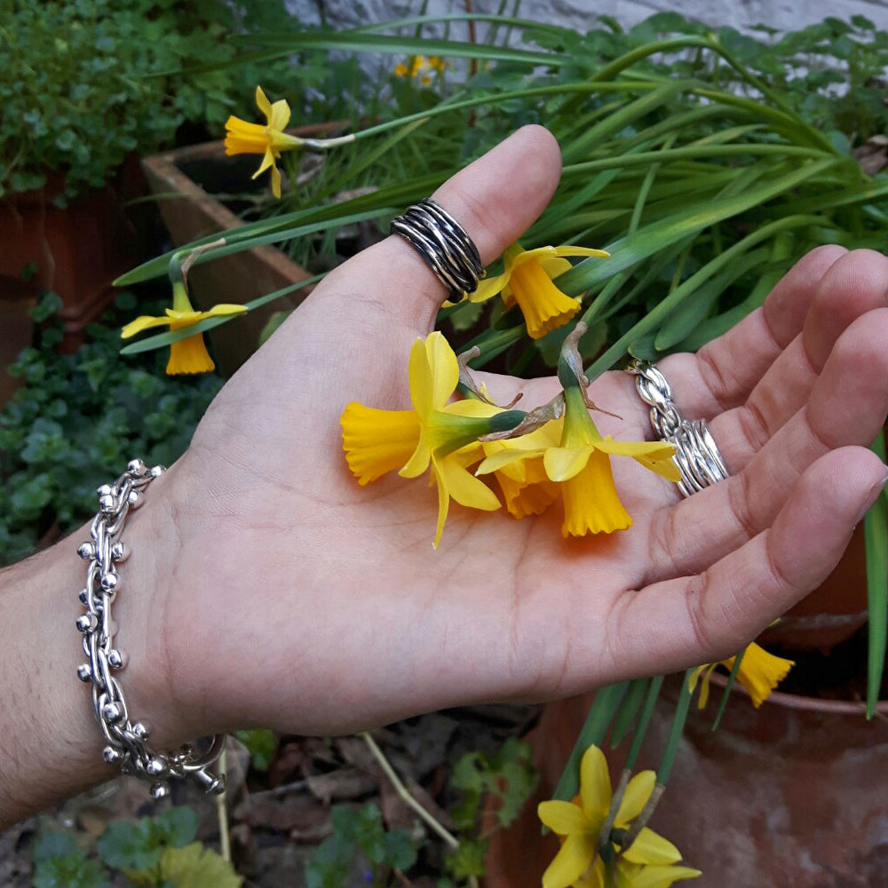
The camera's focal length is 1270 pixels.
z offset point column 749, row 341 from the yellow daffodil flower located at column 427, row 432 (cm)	5
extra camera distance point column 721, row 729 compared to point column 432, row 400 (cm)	6
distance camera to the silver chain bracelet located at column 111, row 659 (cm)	28
